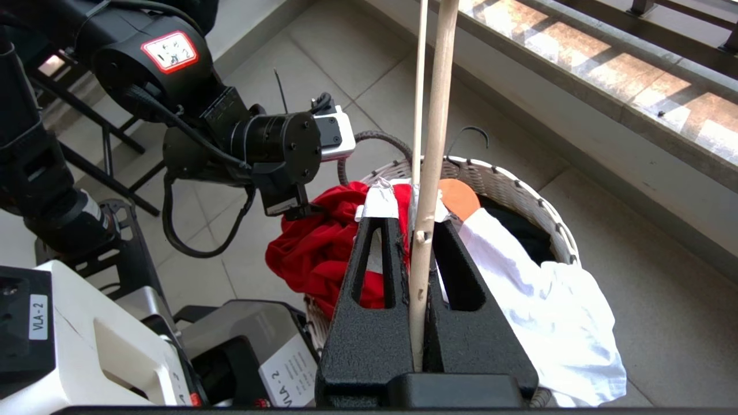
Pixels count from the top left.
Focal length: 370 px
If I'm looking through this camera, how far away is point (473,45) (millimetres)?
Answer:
Around 801 millimetres.
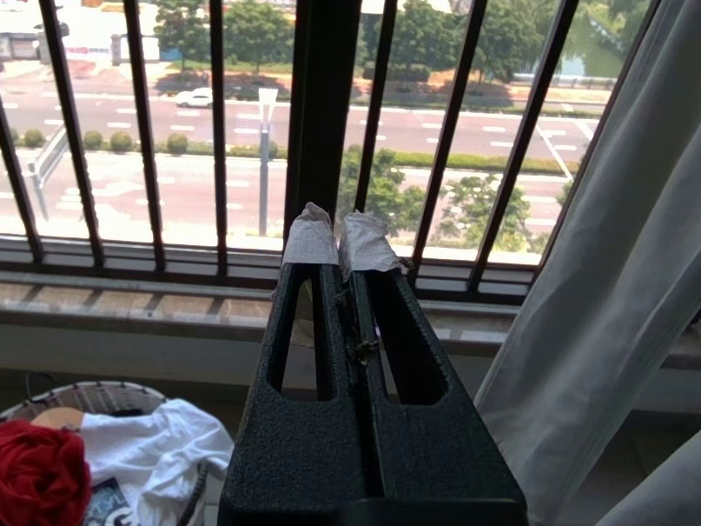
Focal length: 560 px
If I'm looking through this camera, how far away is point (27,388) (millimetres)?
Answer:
Around 1208 millimetres.
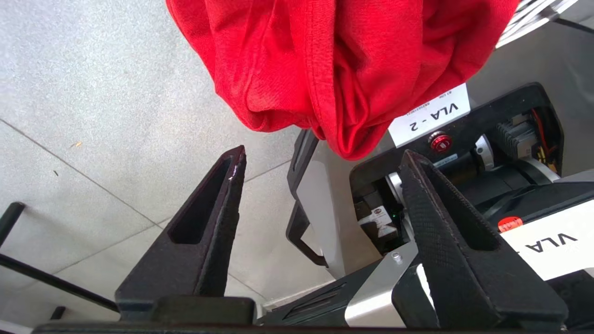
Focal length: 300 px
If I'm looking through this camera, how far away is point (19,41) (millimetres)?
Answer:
Around 495 millimetres.
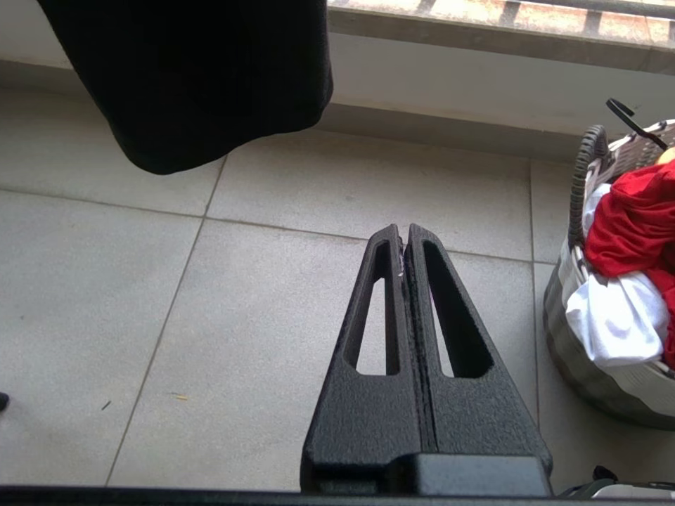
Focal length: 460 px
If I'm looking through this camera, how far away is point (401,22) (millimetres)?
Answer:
Around 699 millimetres.
